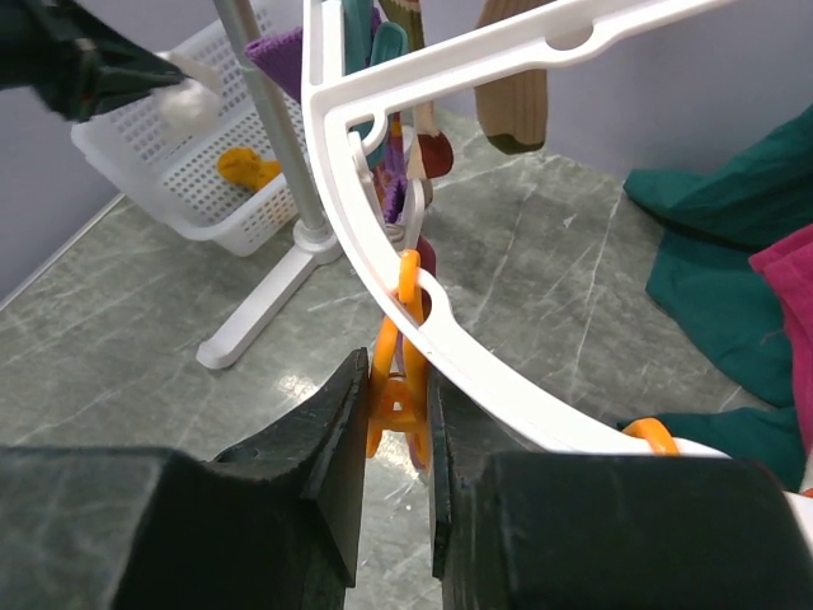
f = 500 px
Fingertips: closer than 600mm to the magenta garment located at (785, 263)? True or false?
Answer: true
What is the Euclidean distance from the gripper fingertips to the orange clip located at (396, 394), in millimeters?
Answer: 25mm
